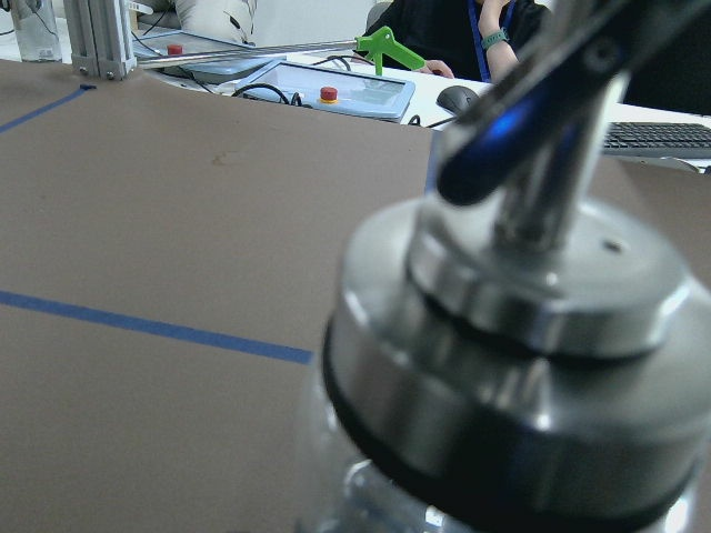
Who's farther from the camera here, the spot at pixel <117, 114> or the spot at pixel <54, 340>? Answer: The spot at pixel <117, 114>.
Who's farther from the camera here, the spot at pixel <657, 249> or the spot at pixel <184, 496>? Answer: The spot at pixel <184, 496>.
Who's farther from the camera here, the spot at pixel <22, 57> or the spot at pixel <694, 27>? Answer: The spot at pixel <22, 57>.
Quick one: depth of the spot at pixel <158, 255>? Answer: 13.5 inches.
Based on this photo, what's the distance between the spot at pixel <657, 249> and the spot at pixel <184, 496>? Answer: 8.1 inches.
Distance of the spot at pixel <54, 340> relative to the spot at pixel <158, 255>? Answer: 3.5 inches.
